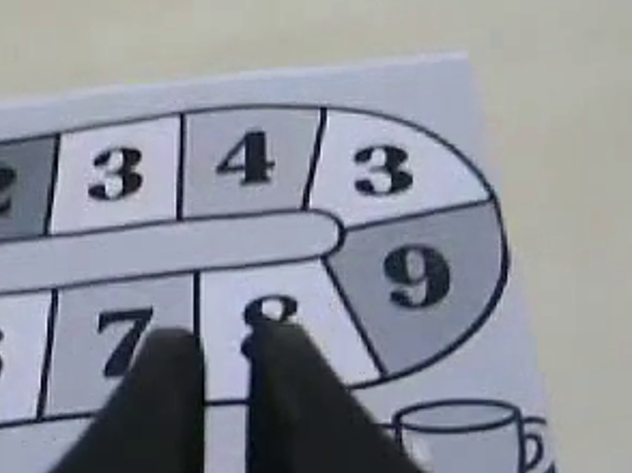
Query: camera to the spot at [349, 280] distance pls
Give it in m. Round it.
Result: 0.32
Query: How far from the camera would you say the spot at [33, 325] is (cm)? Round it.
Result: 32
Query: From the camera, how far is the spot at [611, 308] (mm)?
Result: 312
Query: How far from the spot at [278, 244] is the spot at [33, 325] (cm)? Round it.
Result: 8
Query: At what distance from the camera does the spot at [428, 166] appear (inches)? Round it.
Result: 14
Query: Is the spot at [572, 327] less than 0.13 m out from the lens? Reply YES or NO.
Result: NO.
